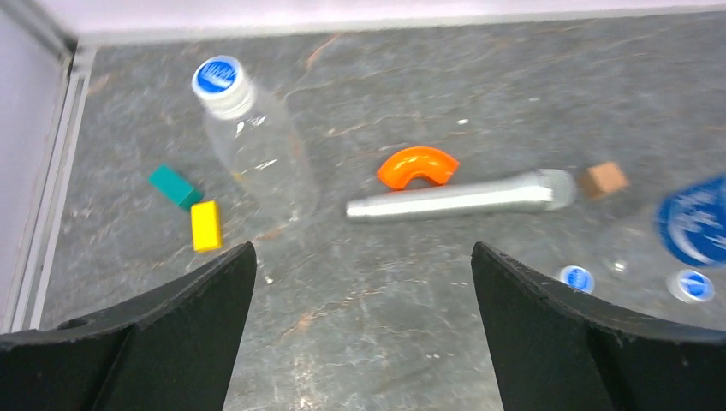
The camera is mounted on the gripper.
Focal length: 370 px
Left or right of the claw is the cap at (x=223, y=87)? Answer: left
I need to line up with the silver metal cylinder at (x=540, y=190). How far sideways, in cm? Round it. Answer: 18 right
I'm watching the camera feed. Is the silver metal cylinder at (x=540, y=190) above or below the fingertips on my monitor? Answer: above
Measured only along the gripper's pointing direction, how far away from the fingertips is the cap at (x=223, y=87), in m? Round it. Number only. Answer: 0.11
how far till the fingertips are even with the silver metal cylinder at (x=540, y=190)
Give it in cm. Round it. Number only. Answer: 17
